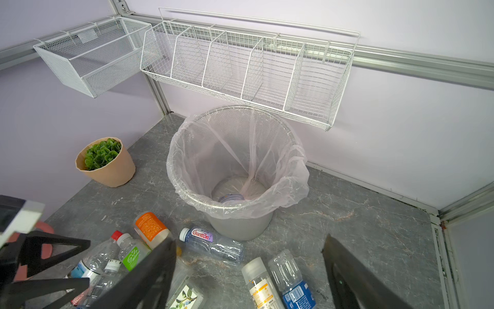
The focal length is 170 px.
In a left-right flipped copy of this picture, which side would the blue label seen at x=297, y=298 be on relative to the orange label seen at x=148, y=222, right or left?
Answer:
left
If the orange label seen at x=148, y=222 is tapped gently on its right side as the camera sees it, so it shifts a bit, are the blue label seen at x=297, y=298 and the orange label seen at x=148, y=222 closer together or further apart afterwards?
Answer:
further apart
